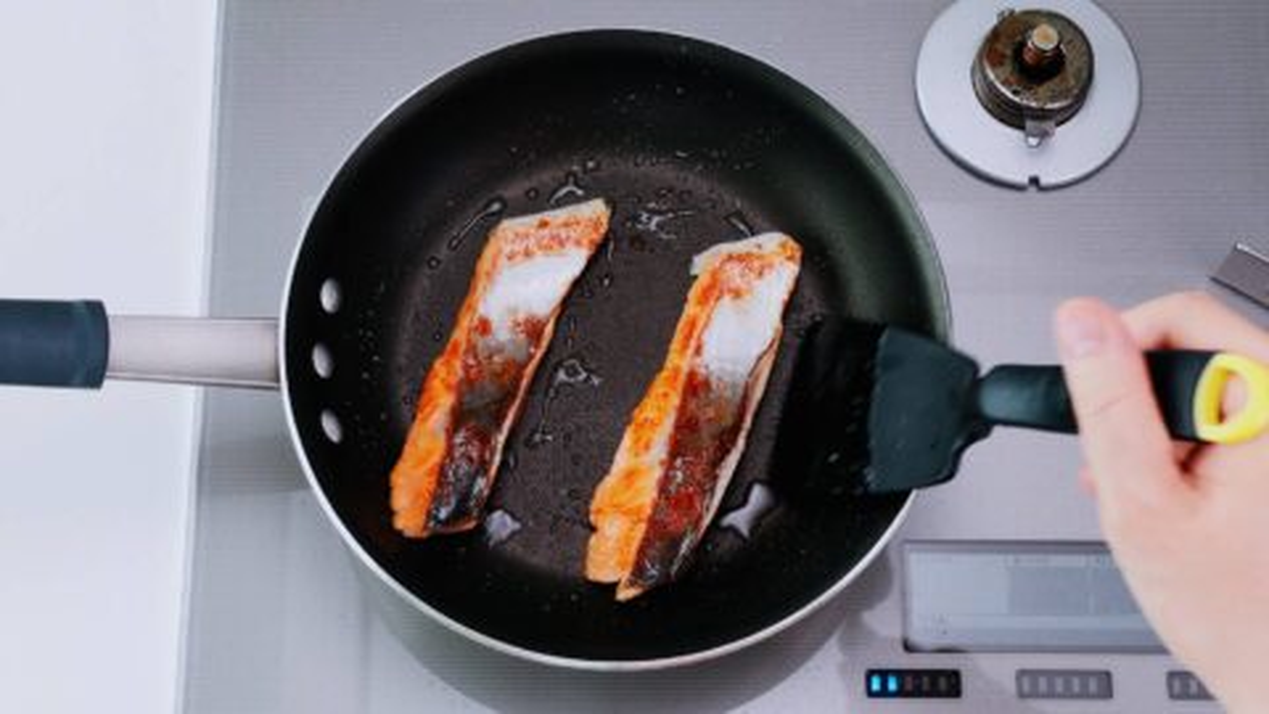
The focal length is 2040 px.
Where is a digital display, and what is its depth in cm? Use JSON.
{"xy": [1019, 598], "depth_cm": 82.0}
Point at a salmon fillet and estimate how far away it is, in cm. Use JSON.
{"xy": [693, 416], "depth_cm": 81.4}
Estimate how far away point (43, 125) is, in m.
0.841
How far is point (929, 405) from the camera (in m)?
0.730
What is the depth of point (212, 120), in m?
0.864
